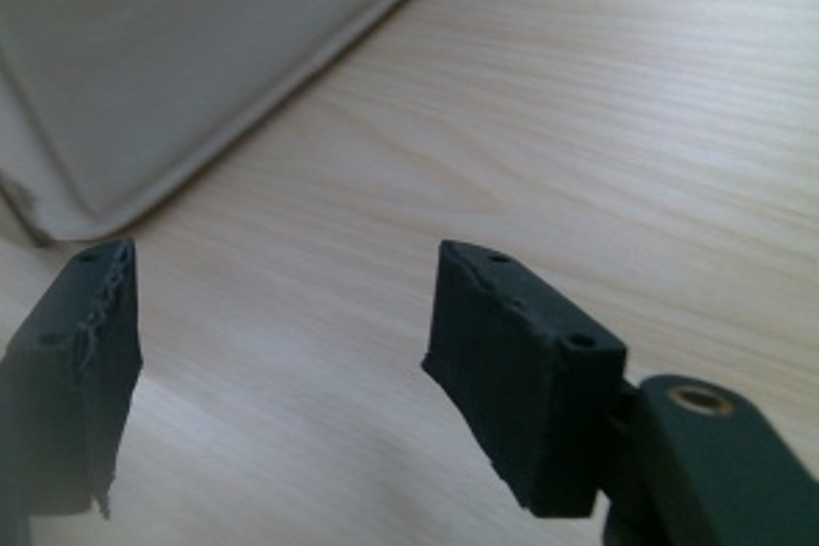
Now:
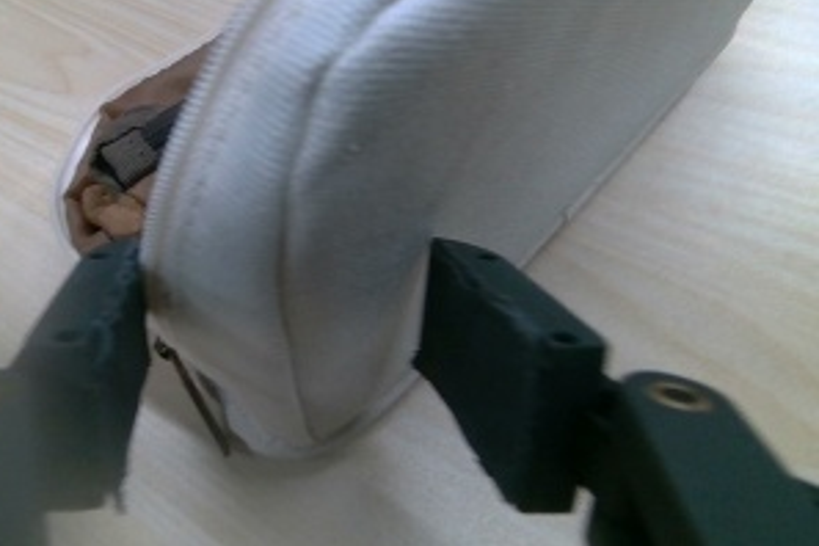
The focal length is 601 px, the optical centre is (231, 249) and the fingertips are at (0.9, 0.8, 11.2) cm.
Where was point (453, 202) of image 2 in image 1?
[151, 4]
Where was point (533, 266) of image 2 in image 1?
[291, 104]
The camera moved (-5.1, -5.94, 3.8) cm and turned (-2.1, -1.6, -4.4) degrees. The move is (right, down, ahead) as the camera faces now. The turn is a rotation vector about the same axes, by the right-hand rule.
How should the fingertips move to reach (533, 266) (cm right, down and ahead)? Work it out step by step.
In image 1: (291, 104)
Lens distortion: small
Corrected for the turn = (291, 104) rotated by (2.1, 1.6, 4.4) degrees = (321, 86)
Disparity in x = 321 - 533 = -212 px
Pixels from centre = 321 - 231 = 90 px
Depth = (focal length * move right - pixels from centre * move ahead) / disparity = (601 * (-5.1) - 90 * 3.8) / (-212) = (-3065.1 - 342) / (-212) = -3407.1 / (-212) = 16.1 cm
Right of the camera = (x - centre x) * depth / focal length = (533 - 231) * 16.1 / 601 = 8.1 cm
Down from the camera = (y - centre y) * depth / focal length = (266 - 249) * 16.1 / 601 = 0.5 cm
From the fingertips = (right, down, depth) - fingertips = (8.1, 0.5, 16.1) - (0.9, 0.8, 11.2) = (7.2, -0.3, 4.9) cm
Between the fingers? no
